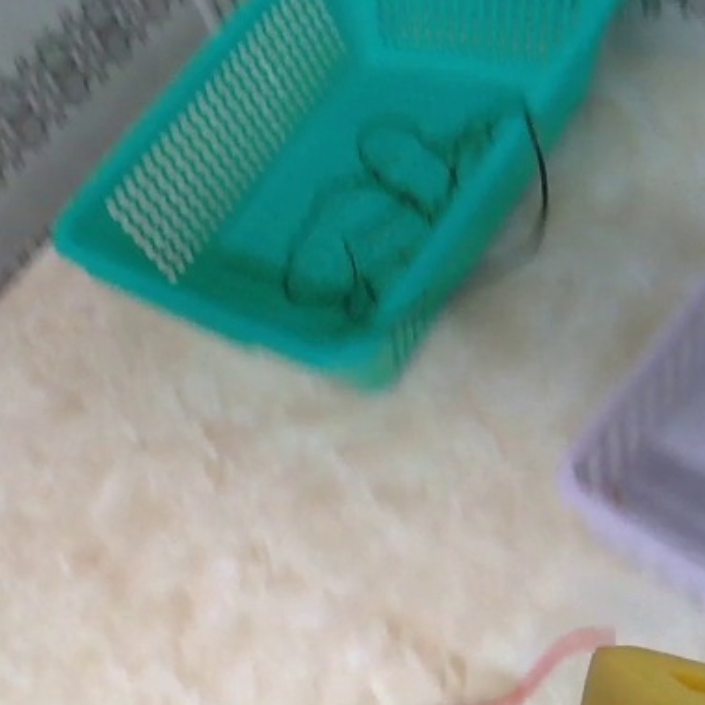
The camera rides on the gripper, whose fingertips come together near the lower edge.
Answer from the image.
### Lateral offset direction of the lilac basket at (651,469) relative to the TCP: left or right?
right

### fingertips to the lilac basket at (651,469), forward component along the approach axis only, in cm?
25.2

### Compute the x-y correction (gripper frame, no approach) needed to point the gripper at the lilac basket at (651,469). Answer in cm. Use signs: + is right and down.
19.6, 11.8

